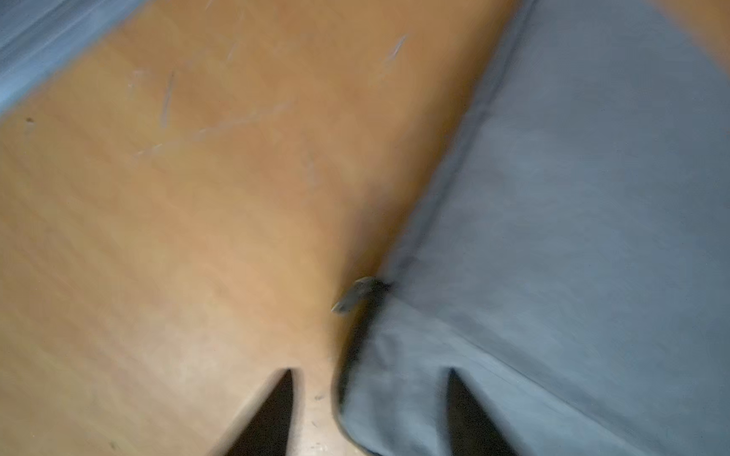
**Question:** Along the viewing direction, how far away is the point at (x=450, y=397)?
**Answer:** 0.087 m

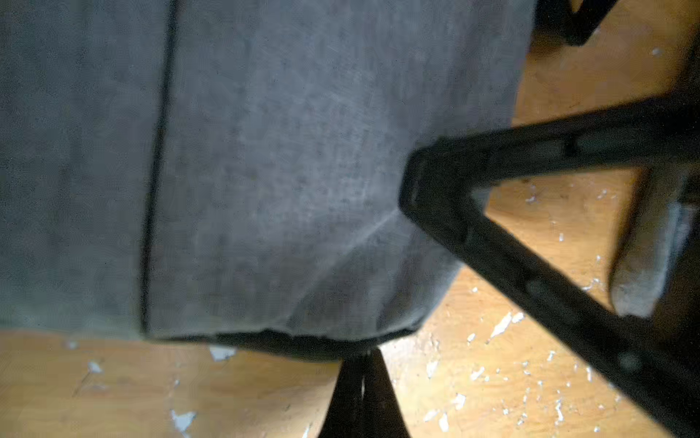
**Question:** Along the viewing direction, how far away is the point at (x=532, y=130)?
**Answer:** 0.060 m

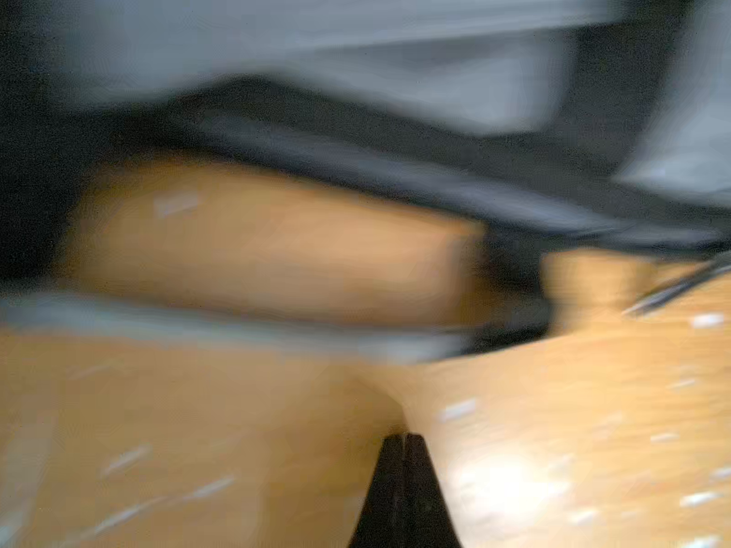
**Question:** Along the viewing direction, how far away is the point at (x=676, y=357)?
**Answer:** 0.107 m

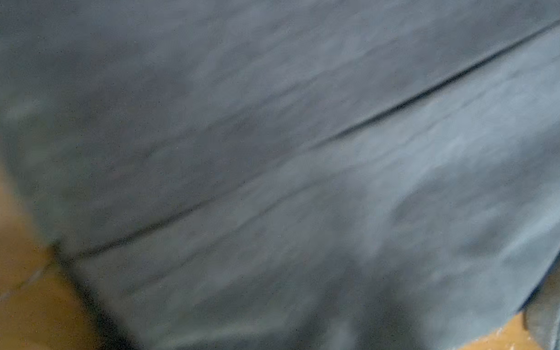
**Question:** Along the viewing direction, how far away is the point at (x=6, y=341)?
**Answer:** 0.074 m

